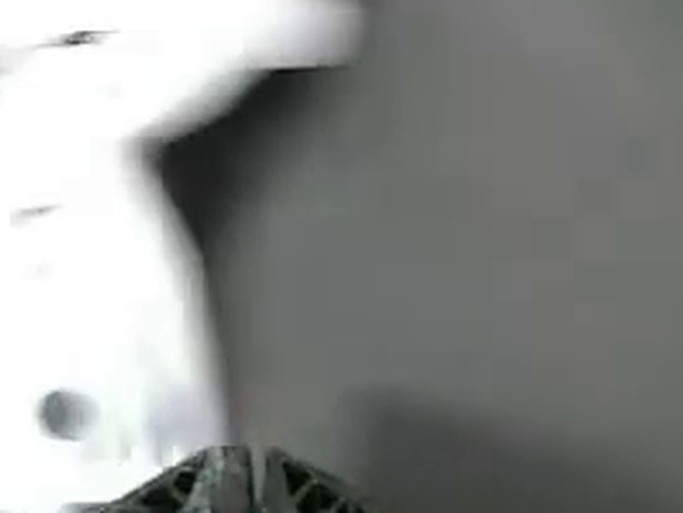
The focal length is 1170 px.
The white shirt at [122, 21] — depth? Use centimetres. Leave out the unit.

22.1

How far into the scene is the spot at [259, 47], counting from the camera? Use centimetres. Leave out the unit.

22.1

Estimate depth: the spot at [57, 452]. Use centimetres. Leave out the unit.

21.0

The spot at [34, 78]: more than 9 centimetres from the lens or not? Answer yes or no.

Yes.

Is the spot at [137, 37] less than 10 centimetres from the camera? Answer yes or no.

No.

